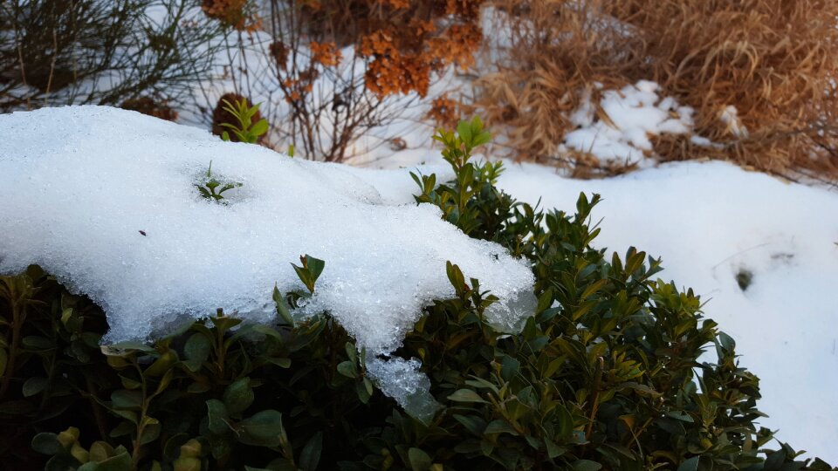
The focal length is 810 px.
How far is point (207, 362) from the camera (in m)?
0.579
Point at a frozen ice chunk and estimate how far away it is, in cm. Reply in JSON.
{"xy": [405, 385], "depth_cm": 58.2}
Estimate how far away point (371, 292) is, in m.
0.599
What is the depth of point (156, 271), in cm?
60.1
